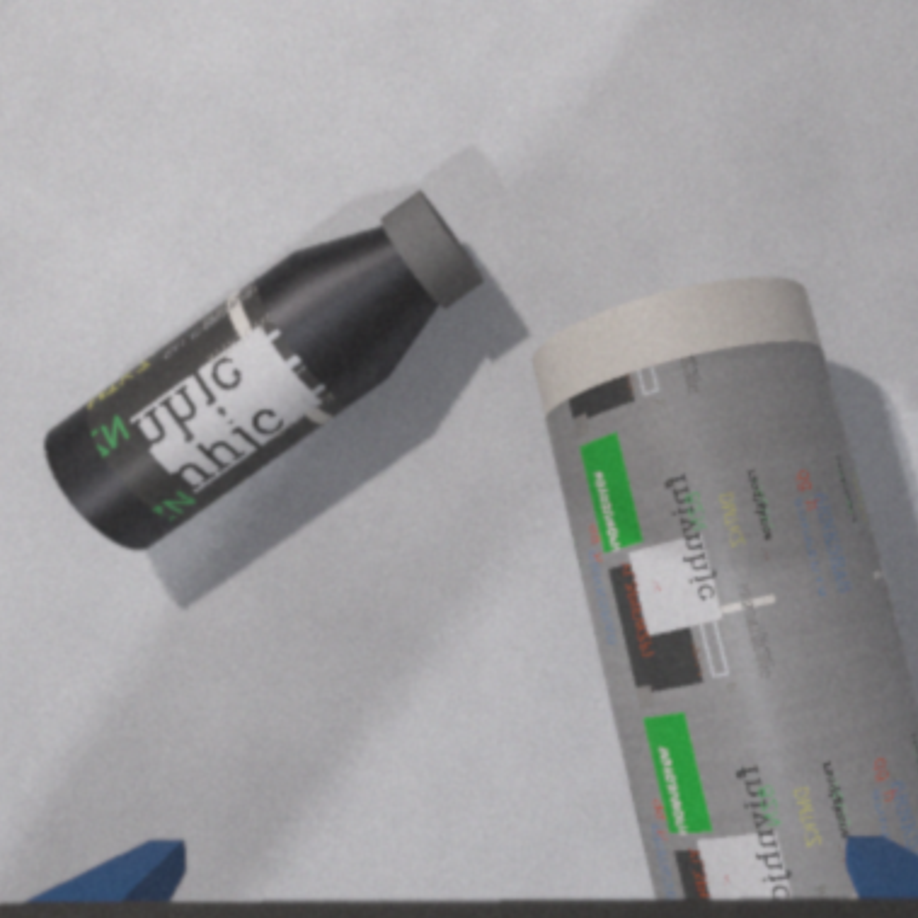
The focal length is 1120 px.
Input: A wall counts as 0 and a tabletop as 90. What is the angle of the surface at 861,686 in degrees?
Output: 51 degrees
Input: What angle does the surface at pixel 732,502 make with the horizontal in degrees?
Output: 9 degrees
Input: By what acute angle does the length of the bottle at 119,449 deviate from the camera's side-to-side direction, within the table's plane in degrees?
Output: 33 degrees
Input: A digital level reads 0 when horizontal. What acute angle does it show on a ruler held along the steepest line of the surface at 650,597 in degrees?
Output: 28 degrees
